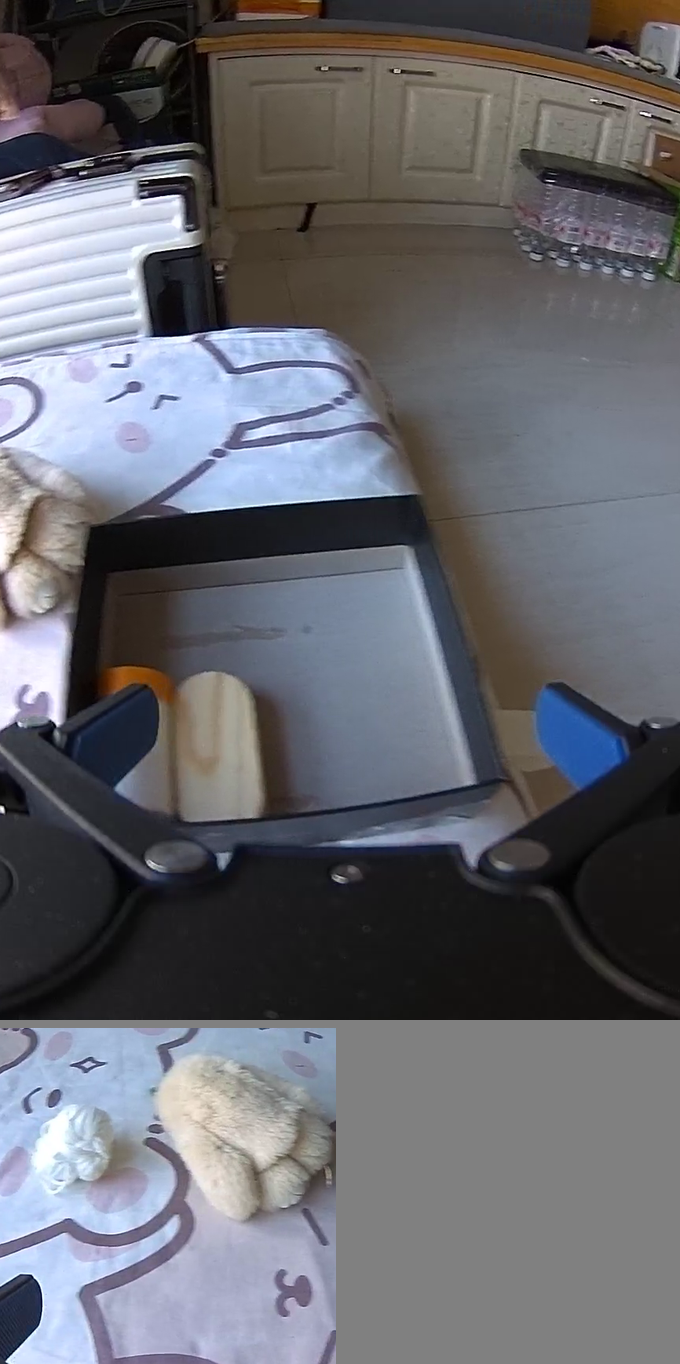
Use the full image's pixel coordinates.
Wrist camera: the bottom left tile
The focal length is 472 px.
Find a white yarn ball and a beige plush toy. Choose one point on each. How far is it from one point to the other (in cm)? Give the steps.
White yarn ball: at (74, 1145), depth ~ 35.8 cm
Beige plush toy: at (248, 1132), depth ~ 34.6 cm
Gap in the image plane ~ 13.4 cm
Depth gap = 35.8 - 34.6 = 1.2 cm
Straight-line distance = sqrt(gap in the image plane**2 + depth gap**2) = sqrt(13.4**2 + 1.2**2) = 13.5 cm
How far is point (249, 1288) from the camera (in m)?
0.333
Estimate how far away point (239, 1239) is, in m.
0.357
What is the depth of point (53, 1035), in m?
0.509
